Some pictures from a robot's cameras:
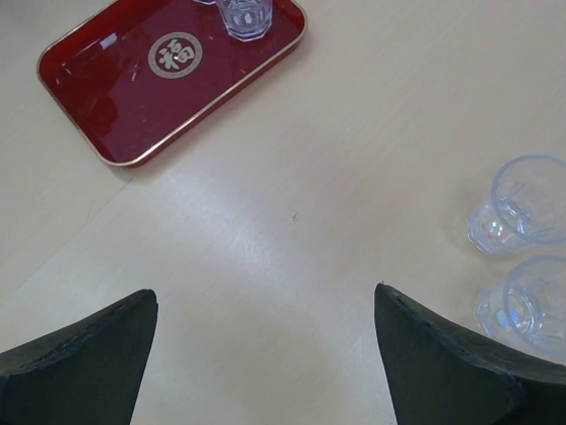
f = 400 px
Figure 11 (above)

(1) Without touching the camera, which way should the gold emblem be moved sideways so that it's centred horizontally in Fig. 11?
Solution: Right
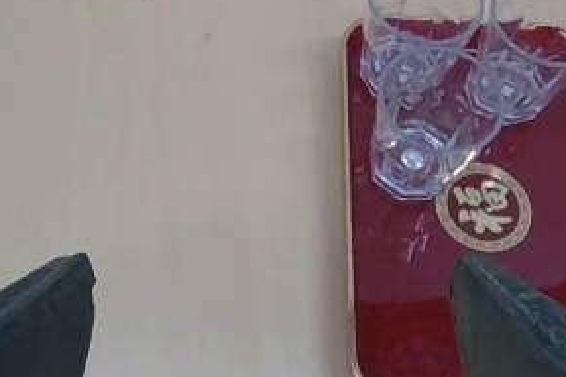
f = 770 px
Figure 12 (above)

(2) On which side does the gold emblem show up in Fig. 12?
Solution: Right
